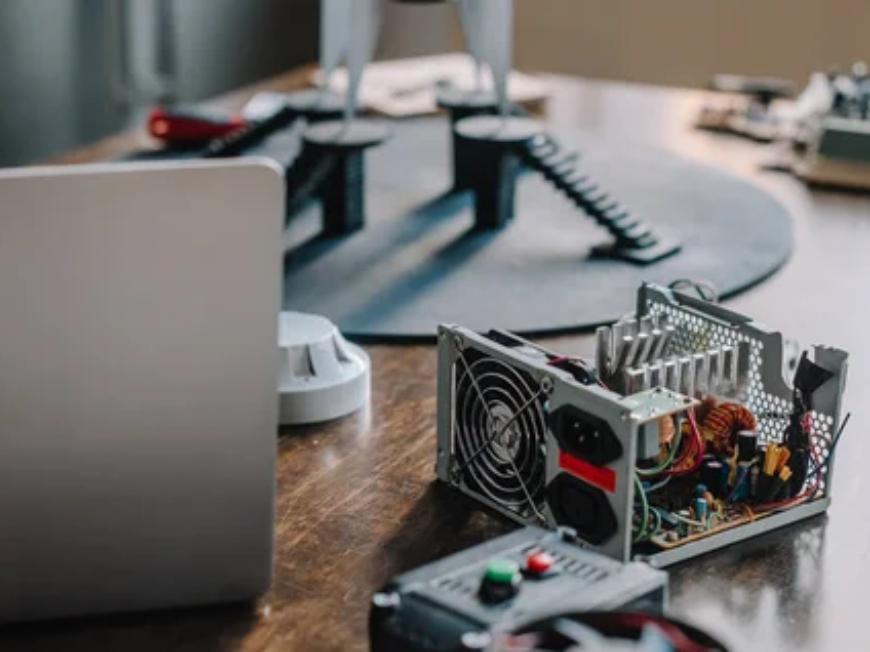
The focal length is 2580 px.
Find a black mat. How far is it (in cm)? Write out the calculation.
Location: (518, 257)
Opposite edges: (288, 257), (788, 224)
Span in pixels = sqrt((788 - 288)^2 + (257 - 224)^2) = 501 px
Real span: about 33.1 cm
Distance = focal length * real span / span in pixels = 2580 * 33.1 / 501 = 170.5 cm
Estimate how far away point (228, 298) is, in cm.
111.3
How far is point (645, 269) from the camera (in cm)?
166.2
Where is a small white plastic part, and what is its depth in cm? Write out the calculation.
Location: (319, 372)
Opposite edges: (300, 314), (333, 417)
Span in pixels = sqrt((333 - 300)^2 + (417 - 314)^2) = 108 px
Real span: about 5.8 cm
Distance = focal length * real span / span in pixels = 2580 * 5.8 / 108 = 138.6 cm
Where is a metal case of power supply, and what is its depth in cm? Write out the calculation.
Location: (602, 429)
Opposite edges: (438, 441), (844, 384)
Span in pixels = sqrt((844 - 438)^2 + (441 - 384)^2) = 410 px
Real span: about 19.9 cm
Distance = focal length * real span / span in pixels = 2580 * 19.9 / 410 = 125.2 cm
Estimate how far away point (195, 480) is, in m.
1.145
